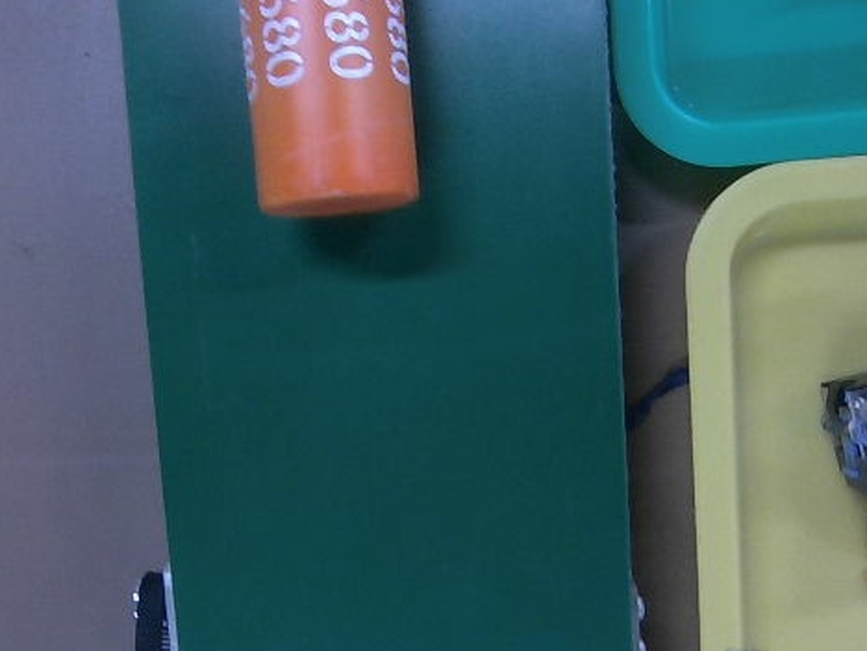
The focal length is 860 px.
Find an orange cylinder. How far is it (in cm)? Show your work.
Position in the image: (326, 69)
Opposite edges: (247, 72), (405, 58)
Apparent size = sqrt((405 - 247)**2 + (72 - 58)**2) = 159 px
True size ~ 4.3 cm
Distance = focal length * true size / apparent size = 860 * 4.3 / 159 = 23.3 cm
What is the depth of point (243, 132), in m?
0.27
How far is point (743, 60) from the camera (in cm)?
31.1
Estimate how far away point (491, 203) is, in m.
0.26
